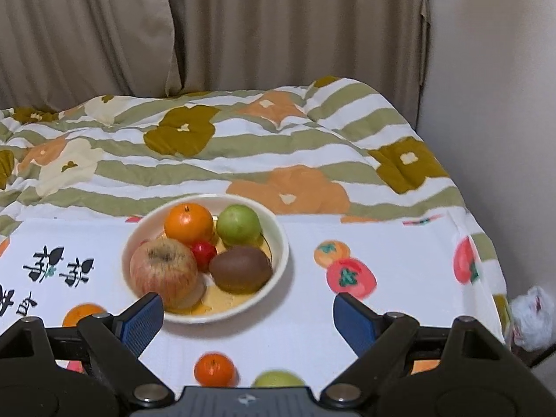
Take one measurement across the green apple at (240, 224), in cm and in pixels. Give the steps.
True size: about 5.2 cm
Edges: (216, 226), (259, 223)
Size in the image = sqrt((259 - 216)^2 + (226 - 223)^2) = 43 px
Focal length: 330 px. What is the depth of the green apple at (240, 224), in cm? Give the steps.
Depth = focal length * true size / size in the image = 330 * 5.2 / 43 = 39.9 cm
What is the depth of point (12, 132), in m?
1.128
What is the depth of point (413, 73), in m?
1.157
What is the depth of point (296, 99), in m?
1.183
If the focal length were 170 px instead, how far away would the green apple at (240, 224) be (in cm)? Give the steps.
Depth = focal length * true size / size in the image = 170 * 5.2 / 43 = 20.6 cm
